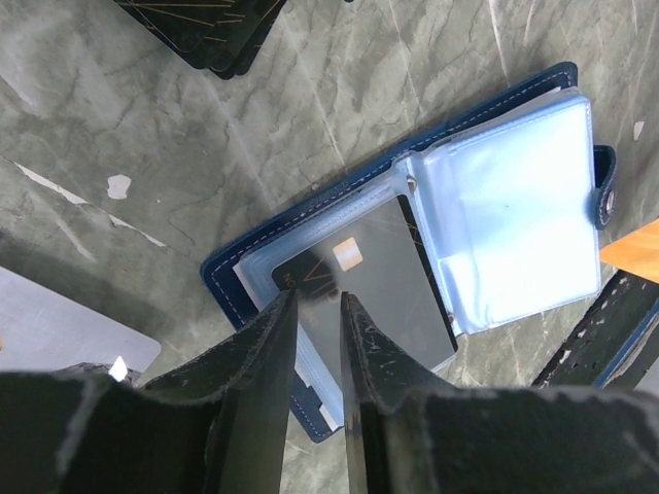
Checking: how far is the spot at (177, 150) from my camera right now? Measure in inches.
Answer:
5.0 inches
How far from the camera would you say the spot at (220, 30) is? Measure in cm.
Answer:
11.8 centimeters
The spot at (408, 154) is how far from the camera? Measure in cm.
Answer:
15.7 centimeters
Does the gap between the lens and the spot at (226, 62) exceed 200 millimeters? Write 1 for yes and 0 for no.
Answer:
0
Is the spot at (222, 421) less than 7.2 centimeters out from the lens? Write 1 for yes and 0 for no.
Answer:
1
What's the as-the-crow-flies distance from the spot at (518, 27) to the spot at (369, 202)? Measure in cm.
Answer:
9.2 centimeters
